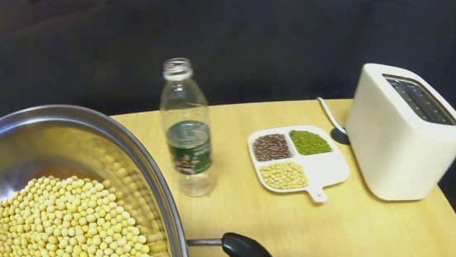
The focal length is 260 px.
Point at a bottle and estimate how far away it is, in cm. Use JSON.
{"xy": [184, 103], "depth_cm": 26.7}
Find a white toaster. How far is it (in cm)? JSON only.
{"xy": [407, 130], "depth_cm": 26.7}
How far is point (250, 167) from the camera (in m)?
0.42
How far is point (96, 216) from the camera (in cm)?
19.2
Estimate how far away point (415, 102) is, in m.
0.32
